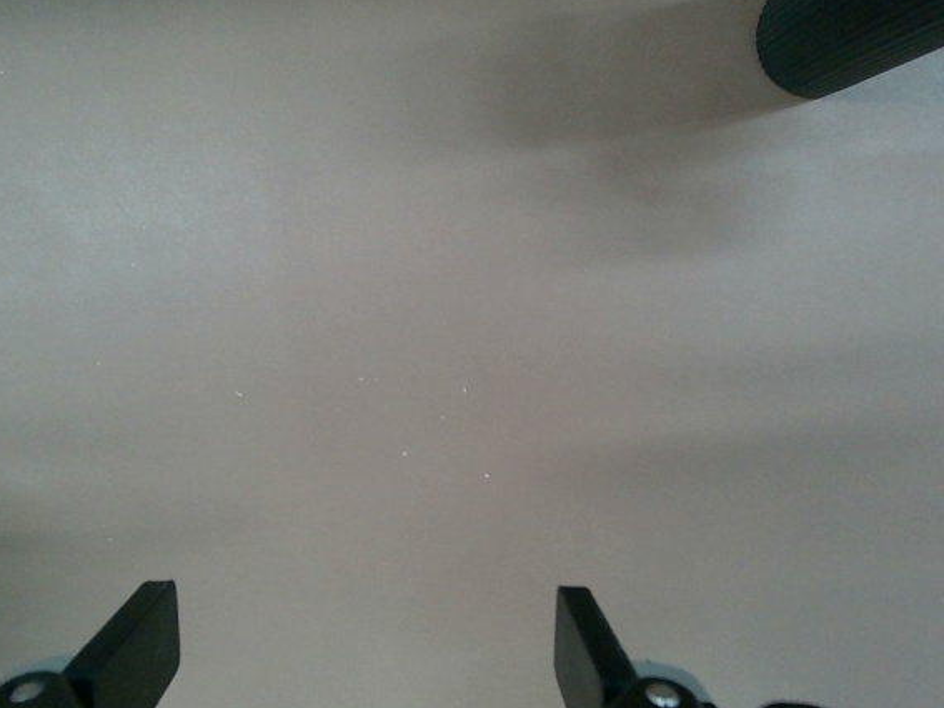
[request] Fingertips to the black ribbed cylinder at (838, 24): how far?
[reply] It measures 444 mm.
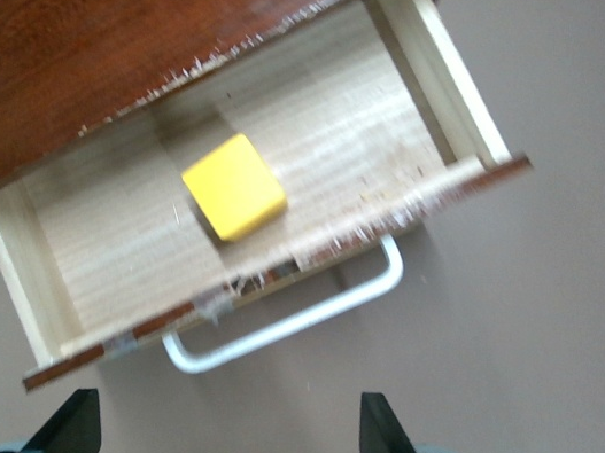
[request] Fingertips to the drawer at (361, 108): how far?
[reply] It measures 237 mm.
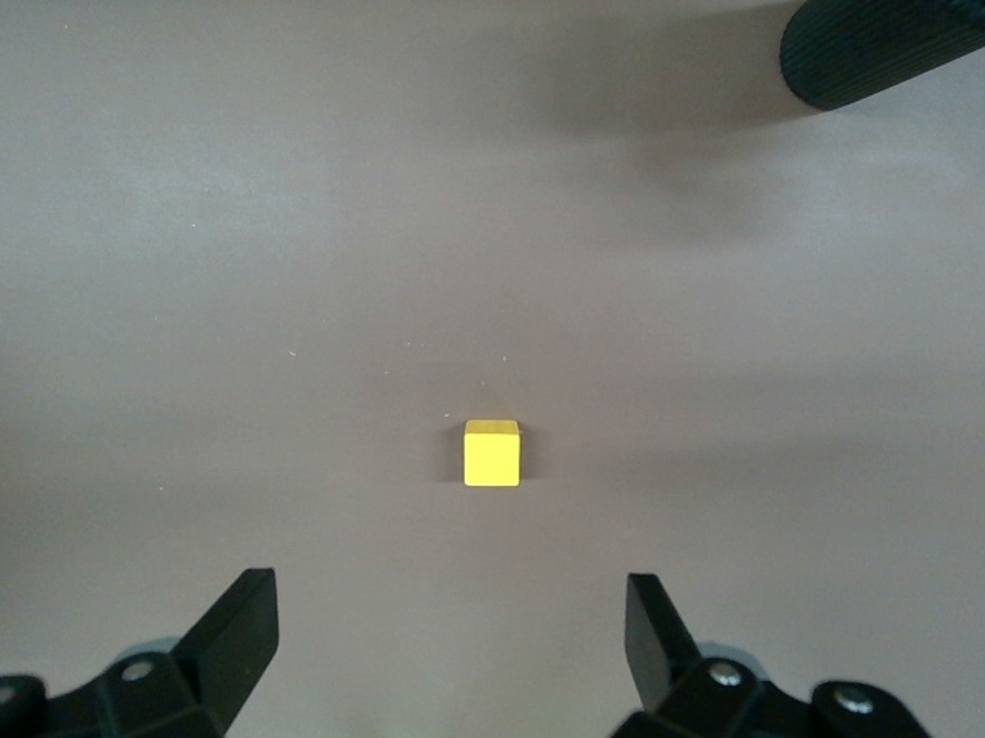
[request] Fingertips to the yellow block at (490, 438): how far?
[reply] It measures 366 mm.
